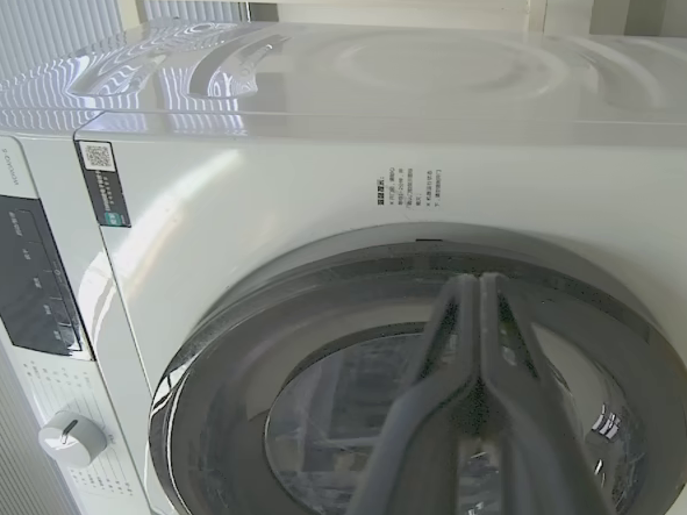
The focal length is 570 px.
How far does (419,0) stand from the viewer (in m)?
1.06

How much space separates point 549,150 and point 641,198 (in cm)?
7.3

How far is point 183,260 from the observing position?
1.447 ft

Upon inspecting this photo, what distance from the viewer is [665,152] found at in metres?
0.34

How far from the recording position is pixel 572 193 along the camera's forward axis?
368 millimetres

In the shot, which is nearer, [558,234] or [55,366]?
[558,234]

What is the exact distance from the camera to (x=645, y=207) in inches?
14.27

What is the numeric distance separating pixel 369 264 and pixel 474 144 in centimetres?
10.6

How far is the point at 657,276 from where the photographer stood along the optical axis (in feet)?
1.26

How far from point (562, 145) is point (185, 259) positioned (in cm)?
27.8

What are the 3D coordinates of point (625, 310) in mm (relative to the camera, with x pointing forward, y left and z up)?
(379, -198, -40)

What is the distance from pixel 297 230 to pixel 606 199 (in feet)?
0.71

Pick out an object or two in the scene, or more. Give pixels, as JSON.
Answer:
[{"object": "shut door", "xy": [228, 399]}]

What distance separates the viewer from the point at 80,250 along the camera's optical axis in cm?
45.0

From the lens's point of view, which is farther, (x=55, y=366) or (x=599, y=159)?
(x=55, y=366)

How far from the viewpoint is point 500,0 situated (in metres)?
1.05

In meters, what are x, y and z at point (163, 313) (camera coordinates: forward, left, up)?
(0.466, 0.131, -0.040)
